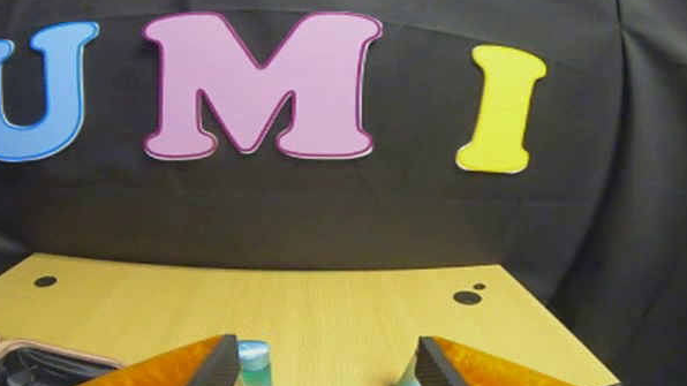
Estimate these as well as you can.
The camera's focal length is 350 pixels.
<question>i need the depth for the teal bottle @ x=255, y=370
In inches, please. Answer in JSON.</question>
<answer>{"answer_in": 12.5}</answer>
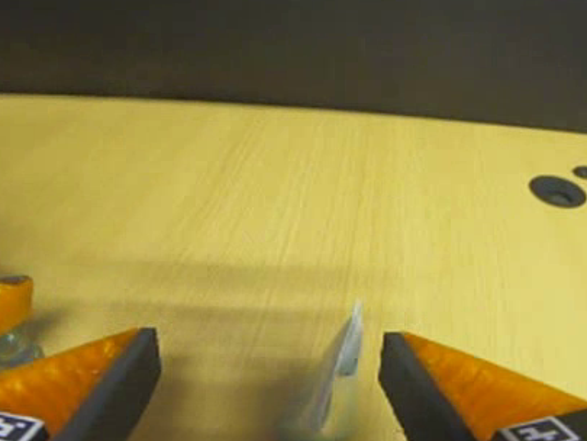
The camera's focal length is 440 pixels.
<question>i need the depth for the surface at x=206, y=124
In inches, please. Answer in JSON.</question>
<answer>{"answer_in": 16.5}</answer>
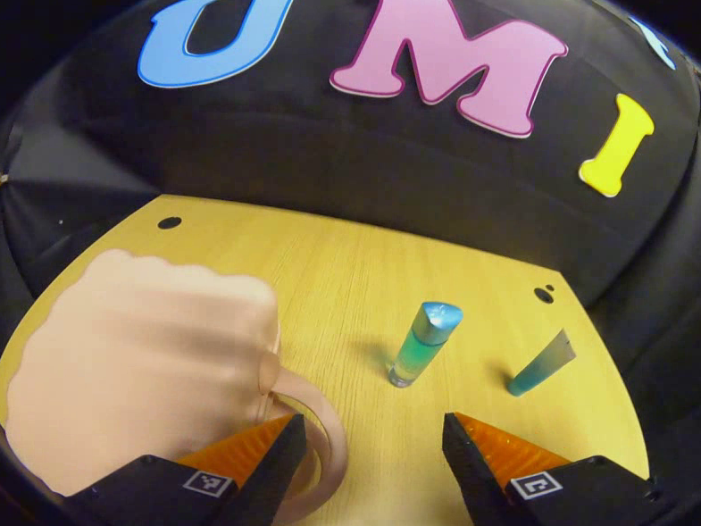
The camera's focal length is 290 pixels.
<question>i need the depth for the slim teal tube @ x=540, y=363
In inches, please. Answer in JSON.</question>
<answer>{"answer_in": 11.4}</answer>
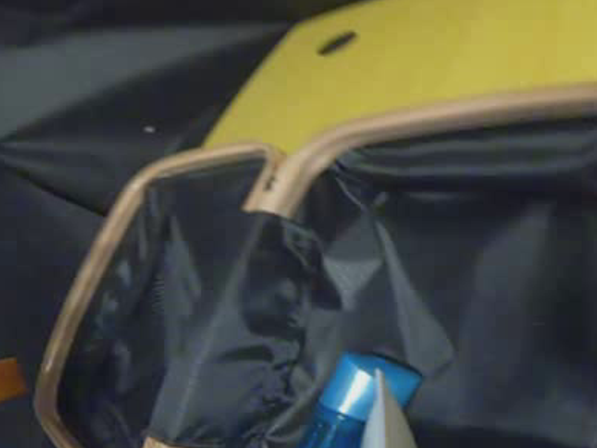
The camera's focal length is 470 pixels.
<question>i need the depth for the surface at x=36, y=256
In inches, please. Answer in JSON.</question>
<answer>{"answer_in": 23.4}</answer>
